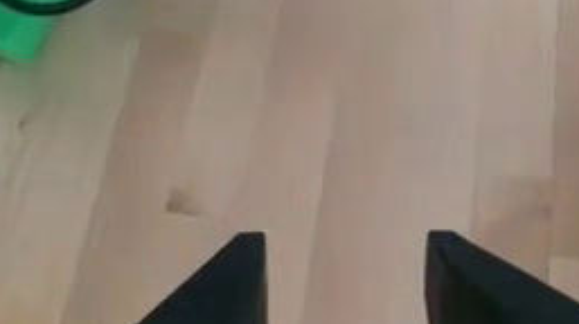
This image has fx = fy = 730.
- depth of the spot at pixel (246, 91)
a. 0.971 m
b. 0.252 m
c. 0.128 m
d. 0.495 m
- d
- What is the Euclidean distance between the spot at pixel (284, 57) and the spot at pixel (562, 266)?
a. 0.142 m
b. 0.090 m
c. 0.222 m
d. 0.349 m
- c
- Is it the spot at pixel (10, 106) or the spot at pixel (562, 266) that's closer to the camera?
a. the spot at pixel (562, 266)
b. the spot at pixel (10, 106)
- a
- For the log: distance between the spot at pixel (59, 118) and the spot at pixel (512, 23)?
a. 0.187 m
b. 0.110 m
c. 0.316 m
- c
- Say whether the spot at pixel (512, 23) is located less than 1 m from the camera that shot this.
a. Yes
b. No
- a
